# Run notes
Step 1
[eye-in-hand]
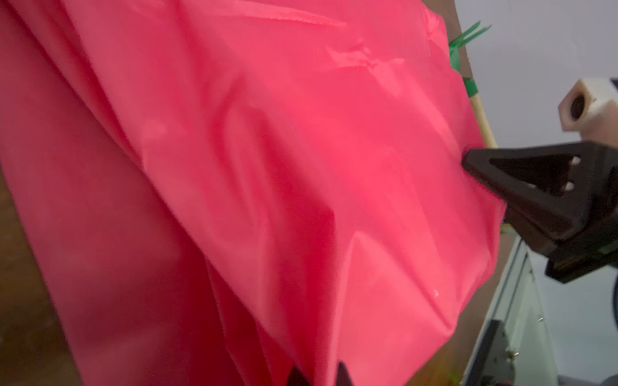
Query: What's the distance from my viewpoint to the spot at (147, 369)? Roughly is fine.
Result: 0.10 m
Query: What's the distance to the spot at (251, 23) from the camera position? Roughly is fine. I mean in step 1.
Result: 0.12 m
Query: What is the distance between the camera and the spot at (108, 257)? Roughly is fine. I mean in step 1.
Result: 0.10 m
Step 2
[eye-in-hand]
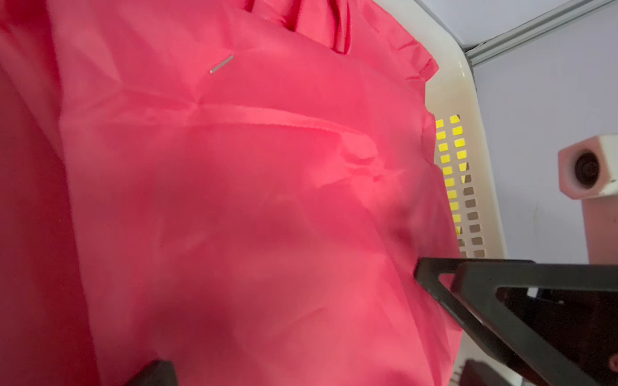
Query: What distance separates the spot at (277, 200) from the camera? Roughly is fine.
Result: 0.12 m
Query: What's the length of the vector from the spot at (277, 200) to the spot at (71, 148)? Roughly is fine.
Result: 0.06 m
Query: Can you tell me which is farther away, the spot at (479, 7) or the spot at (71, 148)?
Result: The spot at (479, 7)
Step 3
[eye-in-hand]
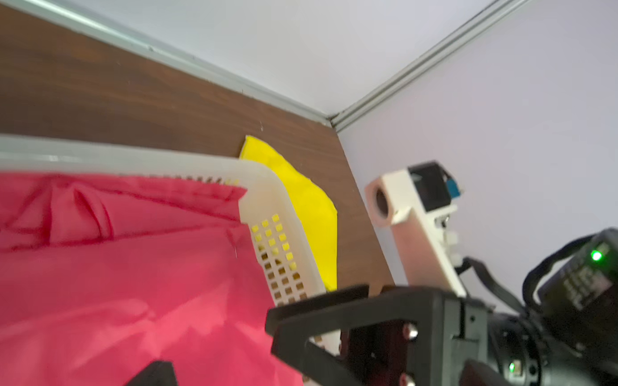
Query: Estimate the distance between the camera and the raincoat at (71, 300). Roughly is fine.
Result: 0.16 m
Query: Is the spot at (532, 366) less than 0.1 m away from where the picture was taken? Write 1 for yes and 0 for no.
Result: 0
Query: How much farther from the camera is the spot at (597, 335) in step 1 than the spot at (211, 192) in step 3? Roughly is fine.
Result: 0.16 m
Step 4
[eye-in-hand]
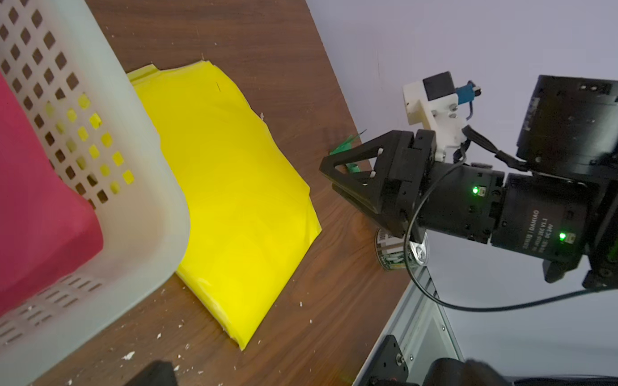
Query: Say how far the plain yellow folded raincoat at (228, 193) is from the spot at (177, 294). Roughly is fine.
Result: 0.10 m
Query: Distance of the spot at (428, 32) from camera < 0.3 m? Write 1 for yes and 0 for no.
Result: 0
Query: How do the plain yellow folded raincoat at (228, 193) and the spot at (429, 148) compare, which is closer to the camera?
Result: The spot at (429, 148)
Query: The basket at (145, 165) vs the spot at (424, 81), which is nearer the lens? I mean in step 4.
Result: The basket at (145, 165)
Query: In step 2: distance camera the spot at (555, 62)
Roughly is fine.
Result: 0.58 m
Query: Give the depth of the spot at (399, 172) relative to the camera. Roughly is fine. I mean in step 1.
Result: 0.15 m
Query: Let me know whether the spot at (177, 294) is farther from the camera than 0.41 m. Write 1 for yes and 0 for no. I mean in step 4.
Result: 0
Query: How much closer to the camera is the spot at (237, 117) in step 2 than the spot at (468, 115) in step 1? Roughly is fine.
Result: 0.13 m
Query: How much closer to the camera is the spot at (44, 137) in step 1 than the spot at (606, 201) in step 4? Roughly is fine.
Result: 0.10 m
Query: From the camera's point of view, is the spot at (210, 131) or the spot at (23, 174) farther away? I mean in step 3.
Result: The spot at (210, 131)
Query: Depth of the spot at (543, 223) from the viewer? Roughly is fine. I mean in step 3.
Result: 0.57 m
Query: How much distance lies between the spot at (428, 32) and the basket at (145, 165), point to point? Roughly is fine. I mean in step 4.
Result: 0.47 m
